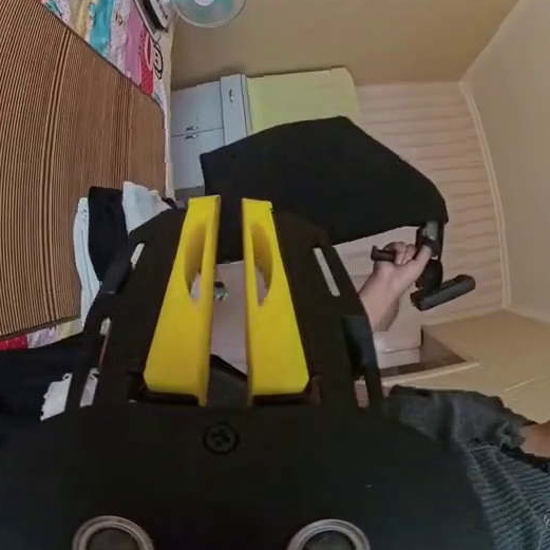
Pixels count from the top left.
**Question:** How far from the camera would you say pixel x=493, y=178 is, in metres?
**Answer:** 2.10

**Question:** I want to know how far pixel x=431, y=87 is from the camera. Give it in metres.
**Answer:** 2.10

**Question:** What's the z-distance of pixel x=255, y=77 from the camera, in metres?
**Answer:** 1.88

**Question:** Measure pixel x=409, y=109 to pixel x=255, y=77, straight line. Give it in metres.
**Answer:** 1.35

